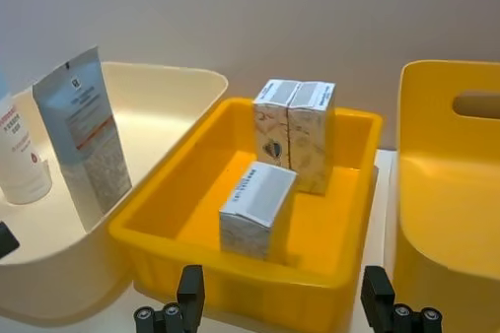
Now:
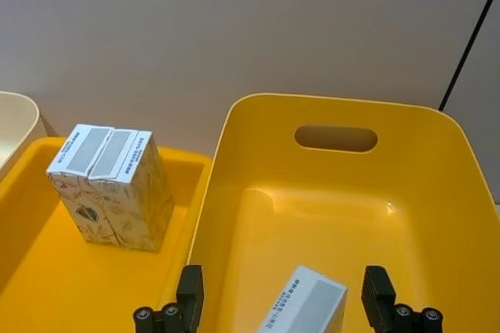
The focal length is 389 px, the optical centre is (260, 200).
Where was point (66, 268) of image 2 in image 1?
hidden
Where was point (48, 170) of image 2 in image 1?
[255, 102]
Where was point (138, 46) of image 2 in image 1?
[323, 23]
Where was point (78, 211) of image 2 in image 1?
[265, 146]
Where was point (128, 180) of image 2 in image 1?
[323, 109]
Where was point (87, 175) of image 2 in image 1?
[287, 106]
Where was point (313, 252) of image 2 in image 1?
[470, 209]
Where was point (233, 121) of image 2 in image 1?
[404, 80]
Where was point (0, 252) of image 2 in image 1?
[198, 176]
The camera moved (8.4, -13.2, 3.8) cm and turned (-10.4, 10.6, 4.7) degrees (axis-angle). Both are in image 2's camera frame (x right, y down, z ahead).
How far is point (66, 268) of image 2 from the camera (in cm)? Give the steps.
In image 1: hidden, so can't triangulate
Estimated depth ≈ 35.7 cm
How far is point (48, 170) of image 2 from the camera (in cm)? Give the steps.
In image 1: (255, 102)
Lens distortion: small
With the camera's turn undone = (255, 102) rotated by (10.4, -10.6, -4.7) degrees = (167, 23)
Shift in y = 23 - 170 = -147 px
Pixels from centre = 23 - 200 = -177 px
Depth = (focal length * move down - pixels from centre * move ahead) / shift = (389 * (-13.2) - (-177) * 3.8) / (-147) = (-5134.8 - (-672.6)) / (-147) = -4462.2 / (-147) = 30.4 cm
